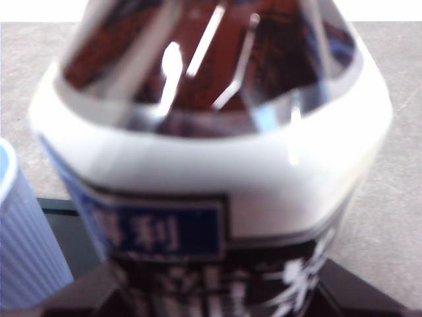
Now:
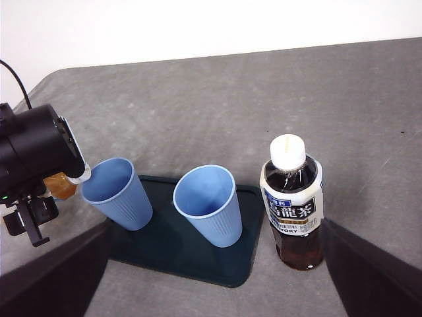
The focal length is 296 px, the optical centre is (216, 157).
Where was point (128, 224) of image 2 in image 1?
out of view
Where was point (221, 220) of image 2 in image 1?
out of view
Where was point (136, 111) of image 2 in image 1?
out of view
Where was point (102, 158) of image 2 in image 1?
out of view
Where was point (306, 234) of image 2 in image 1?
out of view
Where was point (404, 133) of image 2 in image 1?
hidden
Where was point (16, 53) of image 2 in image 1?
out of view
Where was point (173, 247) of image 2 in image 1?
out of view
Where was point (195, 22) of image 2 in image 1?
out of view
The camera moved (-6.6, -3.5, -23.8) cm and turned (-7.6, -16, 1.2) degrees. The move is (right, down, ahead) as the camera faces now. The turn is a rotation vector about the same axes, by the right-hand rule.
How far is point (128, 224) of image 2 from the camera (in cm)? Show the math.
In image 1: out of view, so can't triangulate
Estimated depth ≈ 46.9 cm
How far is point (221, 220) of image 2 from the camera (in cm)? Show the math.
In image 1: out of view, so can't triangulate
Estimated depth ≈ 36.8 cm
